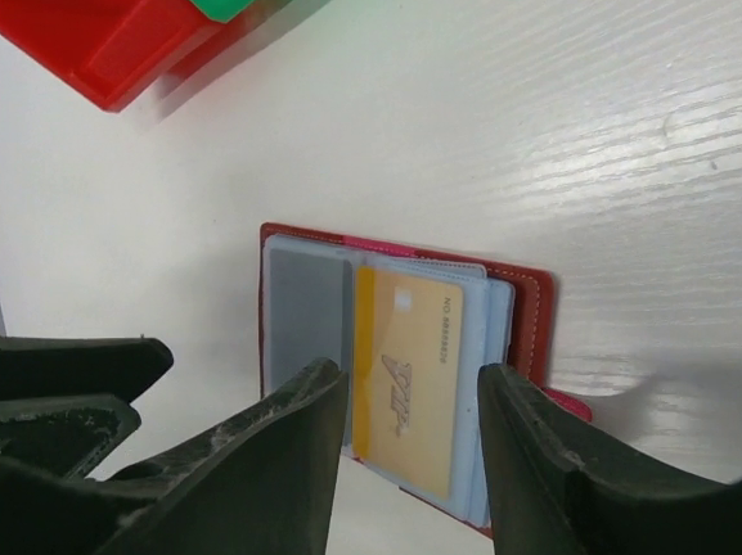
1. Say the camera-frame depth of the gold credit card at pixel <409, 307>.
~21.9 cm
